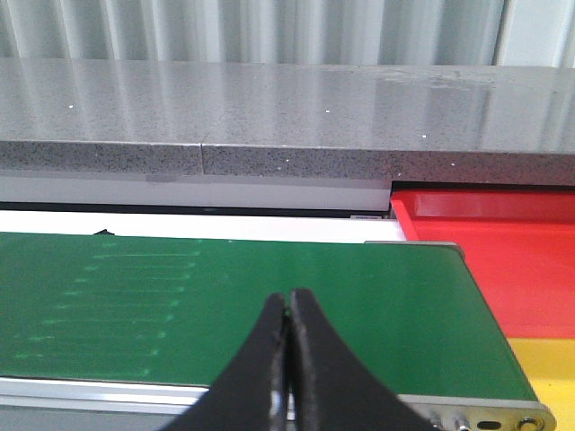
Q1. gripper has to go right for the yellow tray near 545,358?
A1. yes

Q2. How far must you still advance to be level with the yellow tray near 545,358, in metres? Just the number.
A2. 0.164

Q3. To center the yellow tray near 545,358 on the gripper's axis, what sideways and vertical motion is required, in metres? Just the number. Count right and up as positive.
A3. [0.183, -0.144]

